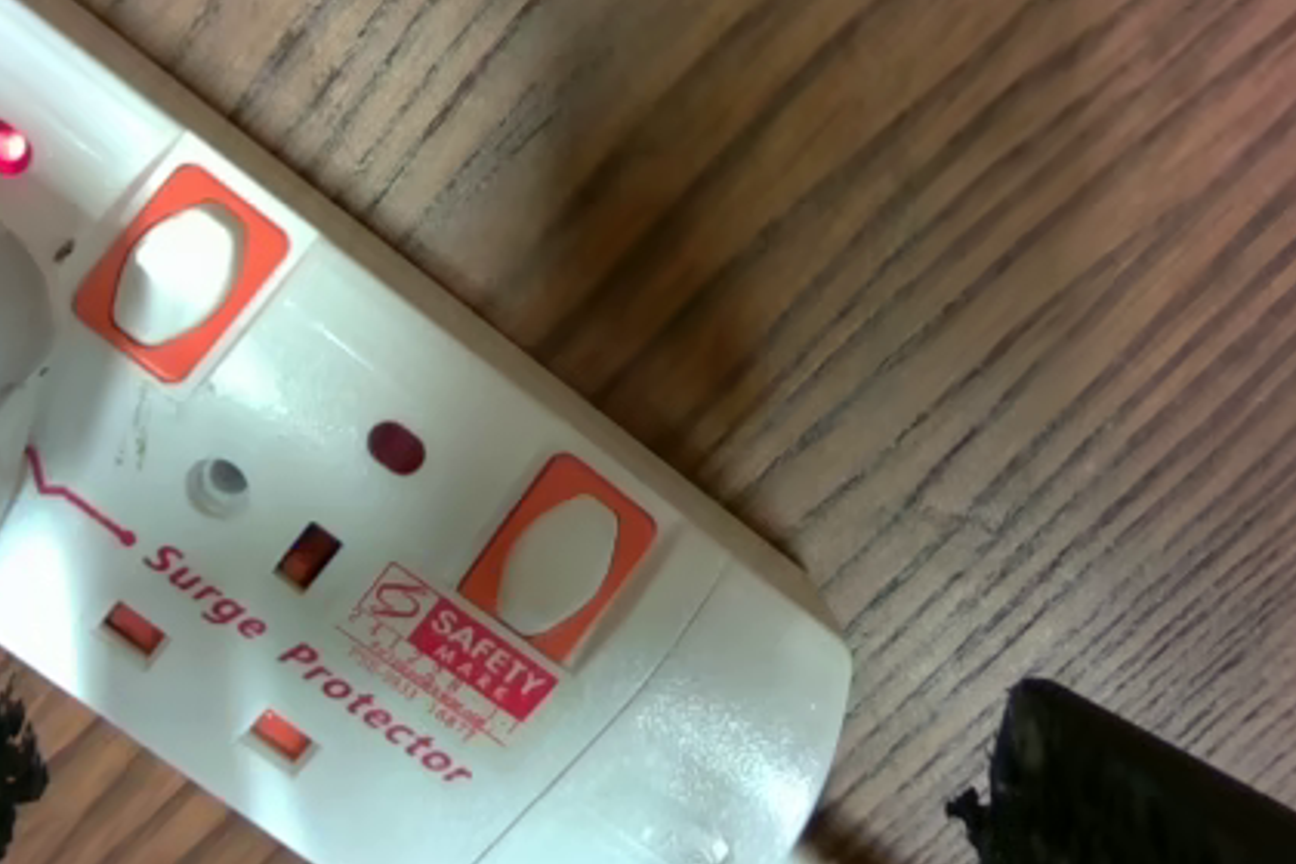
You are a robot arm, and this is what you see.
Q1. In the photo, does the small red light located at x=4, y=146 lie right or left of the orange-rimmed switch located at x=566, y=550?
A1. left

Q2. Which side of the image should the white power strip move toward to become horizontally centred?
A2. right

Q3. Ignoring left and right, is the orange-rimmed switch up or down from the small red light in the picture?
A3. down

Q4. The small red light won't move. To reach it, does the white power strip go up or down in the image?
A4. up

